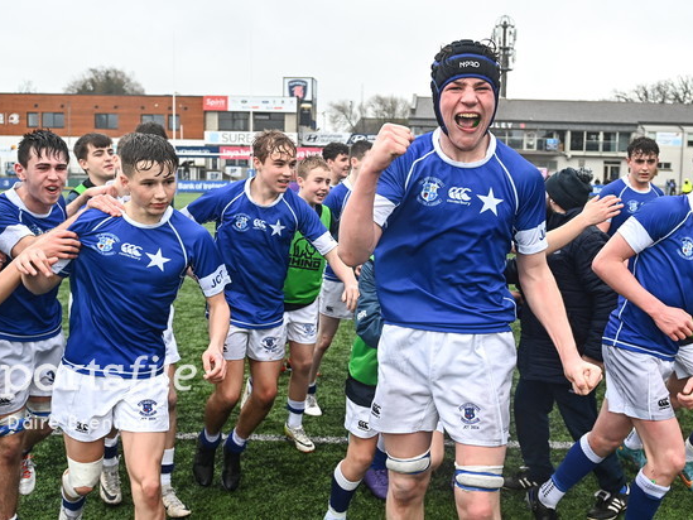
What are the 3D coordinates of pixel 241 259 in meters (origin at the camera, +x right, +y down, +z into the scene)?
(-0.70, 0.00, 4.68)

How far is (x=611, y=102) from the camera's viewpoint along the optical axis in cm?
6506

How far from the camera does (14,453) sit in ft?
12.5

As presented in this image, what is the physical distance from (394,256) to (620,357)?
1.55 m

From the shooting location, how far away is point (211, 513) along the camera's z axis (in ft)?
13.7

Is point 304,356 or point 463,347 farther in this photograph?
point 304,356

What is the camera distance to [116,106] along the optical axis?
65923 millimetres

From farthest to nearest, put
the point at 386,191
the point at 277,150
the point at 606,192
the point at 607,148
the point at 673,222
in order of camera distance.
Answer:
1. the point at 607,148
2. the point at 606,192
3. the point at 277,150
4. the point at 673,222
5. the point at 386,191

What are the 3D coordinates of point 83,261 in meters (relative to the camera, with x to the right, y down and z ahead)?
(-1.24, 0.01, 3.36)

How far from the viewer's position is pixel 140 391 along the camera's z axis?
10.9 feet

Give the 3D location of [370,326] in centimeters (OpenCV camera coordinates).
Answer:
(13, 36, 373)

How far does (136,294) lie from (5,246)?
96cm

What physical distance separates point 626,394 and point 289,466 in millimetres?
2385

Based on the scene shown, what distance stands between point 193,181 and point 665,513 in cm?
4613

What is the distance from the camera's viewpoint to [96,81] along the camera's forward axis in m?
76.4

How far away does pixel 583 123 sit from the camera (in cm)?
6214

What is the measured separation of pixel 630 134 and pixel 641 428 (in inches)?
2508

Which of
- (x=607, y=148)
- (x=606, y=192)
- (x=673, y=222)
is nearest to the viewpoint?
(x=673, y=222)

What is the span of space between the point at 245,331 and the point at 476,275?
2262mm

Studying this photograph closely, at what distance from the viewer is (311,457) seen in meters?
5.02

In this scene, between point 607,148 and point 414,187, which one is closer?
point 414,187

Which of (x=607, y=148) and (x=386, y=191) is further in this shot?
(x=607, y=148)

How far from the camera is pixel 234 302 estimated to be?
473 centimetres
